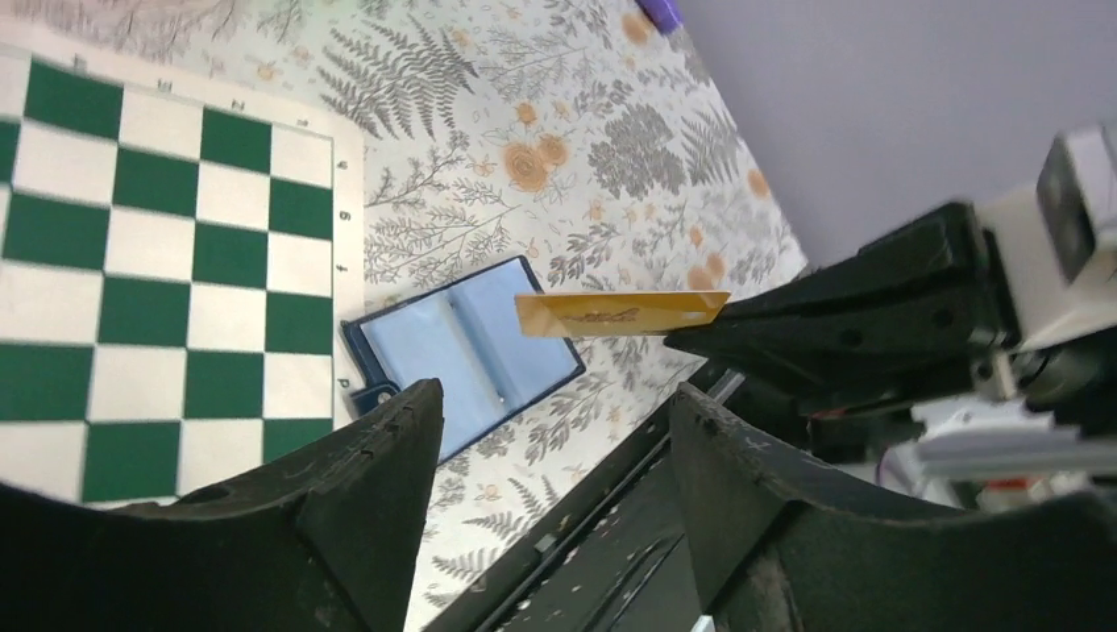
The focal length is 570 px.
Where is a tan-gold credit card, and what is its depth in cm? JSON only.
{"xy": [584, 315], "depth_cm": 23.6}
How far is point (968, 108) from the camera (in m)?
0.59
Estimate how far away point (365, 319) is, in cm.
34.8
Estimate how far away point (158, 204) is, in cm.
30.2
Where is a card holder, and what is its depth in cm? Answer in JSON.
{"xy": [444, 336], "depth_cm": 37.3}
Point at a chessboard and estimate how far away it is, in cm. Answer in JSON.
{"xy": [179, 178], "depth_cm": 31.2}
